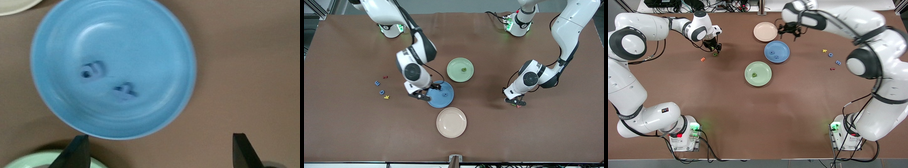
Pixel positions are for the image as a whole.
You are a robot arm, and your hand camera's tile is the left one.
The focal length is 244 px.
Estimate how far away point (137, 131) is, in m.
0.329
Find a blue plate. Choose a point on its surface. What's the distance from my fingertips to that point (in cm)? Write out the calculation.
Where the fingertips would meet: at (160, 138), depth ≈ 16.4 cm
Blue plate: at (163, 24), depth ≈ 29.5 cm
Ahead = object depth − fingertip depth = 29.5 − 16.4 = 13.1 cm
Right of the fingertips ≈ -0.6 cm
Down from the fingertips ≈ -9.1 cm
Total distance = √(ahead² + right² + down²) = √(13.1² + (-0.6)² + (-9.1)²) = 16.0 cm
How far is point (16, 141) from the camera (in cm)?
35.5
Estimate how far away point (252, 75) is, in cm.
33.2
